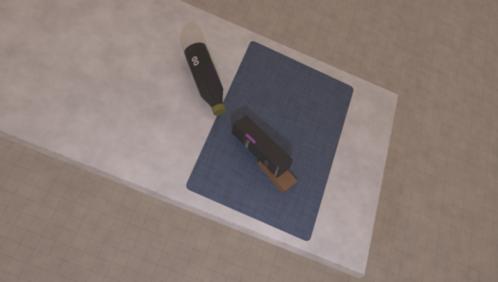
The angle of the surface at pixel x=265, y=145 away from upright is 80 deg.
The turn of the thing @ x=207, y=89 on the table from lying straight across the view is 68 deg.
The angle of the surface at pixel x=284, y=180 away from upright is 90 deg.
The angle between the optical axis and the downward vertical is 31 deg.
